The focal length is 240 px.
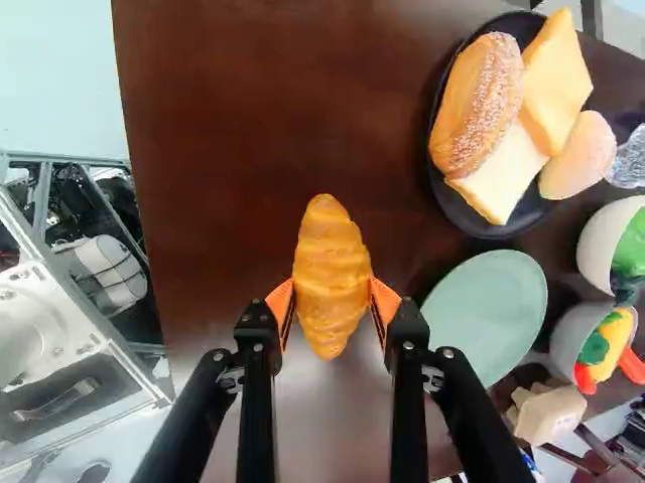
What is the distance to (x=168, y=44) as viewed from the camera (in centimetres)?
19.7

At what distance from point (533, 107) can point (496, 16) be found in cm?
10.4

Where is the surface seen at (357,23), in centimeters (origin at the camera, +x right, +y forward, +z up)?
(2.4, 23.1, 22.0)

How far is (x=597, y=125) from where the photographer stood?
28.2 cm

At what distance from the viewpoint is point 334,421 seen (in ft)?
1.20

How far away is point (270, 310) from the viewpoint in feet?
0.47

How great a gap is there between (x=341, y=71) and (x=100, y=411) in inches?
30.66

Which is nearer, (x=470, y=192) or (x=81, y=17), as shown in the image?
(x=470, y=192)

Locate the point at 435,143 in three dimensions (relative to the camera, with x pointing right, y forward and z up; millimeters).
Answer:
(107, 249, 110)

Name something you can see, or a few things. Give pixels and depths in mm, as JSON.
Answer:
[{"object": "croissant", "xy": [331, 272], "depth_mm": 171}, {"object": "empty plate", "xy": [488, 314], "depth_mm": 390}]

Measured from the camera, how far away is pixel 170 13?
7.54 inches

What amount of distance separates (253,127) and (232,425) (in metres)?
0.36

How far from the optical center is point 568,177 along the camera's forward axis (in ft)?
1.00

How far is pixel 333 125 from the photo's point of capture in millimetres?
251

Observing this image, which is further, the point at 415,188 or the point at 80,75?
the point at 80,75

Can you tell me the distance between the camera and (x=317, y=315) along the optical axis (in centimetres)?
18.1

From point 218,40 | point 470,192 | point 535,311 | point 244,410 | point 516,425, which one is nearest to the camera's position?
point 244,410

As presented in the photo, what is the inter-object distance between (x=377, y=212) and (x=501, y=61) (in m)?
0.18
